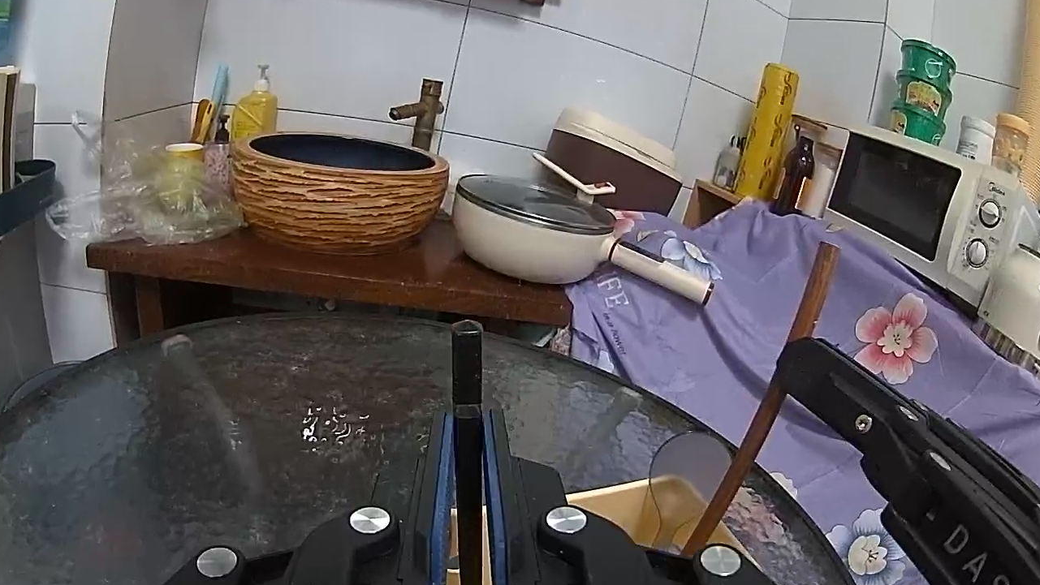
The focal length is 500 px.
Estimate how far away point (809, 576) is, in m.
0.317
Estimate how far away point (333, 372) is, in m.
0.490
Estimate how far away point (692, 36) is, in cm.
106.0
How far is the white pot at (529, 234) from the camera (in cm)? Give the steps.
Actual size ≈ 43.4 cm
Opposite edges: (452, 210), (710, 283)
Apparent size = √((710 − 452)² + (283 − 210)²) = 268 px
Depth = focal length × actual size / apparent size = 500 × 43.4 / 268 = 81.0 cm
